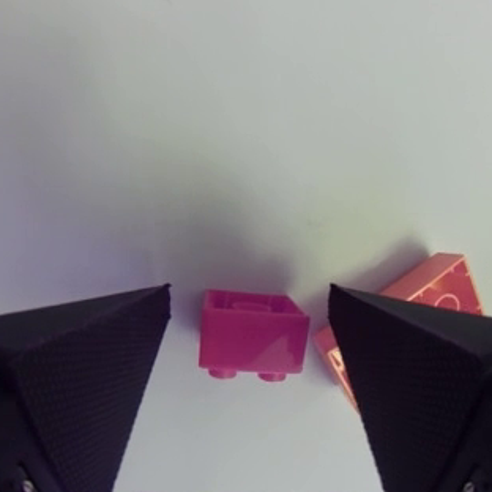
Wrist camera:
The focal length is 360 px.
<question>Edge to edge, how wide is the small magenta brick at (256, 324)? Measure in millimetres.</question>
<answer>Approximately 31 mm.</answer>
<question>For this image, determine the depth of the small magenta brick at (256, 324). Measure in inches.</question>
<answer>Estimated at 3.9 in.</answer>
